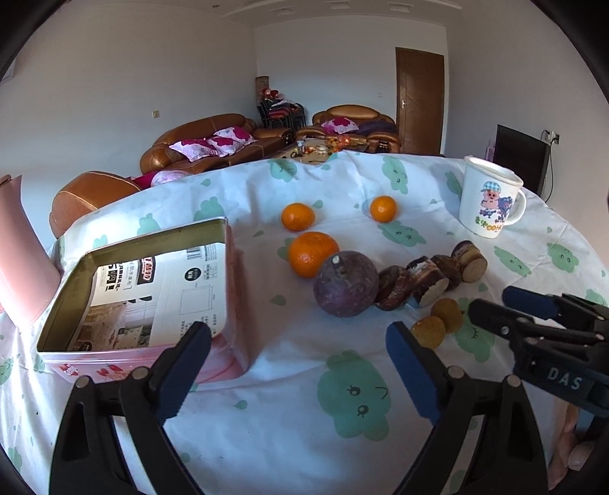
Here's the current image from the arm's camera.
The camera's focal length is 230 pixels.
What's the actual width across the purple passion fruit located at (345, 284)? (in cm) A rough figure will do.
5 centimeters

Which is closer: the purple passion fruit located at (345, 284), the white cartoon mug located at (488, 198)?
the purple passion fruit

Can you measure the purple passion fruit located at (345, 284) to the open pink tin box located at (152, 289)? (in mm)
196 millimeters

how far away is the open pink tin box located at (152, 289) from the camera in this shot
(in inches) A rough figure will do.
8 inches

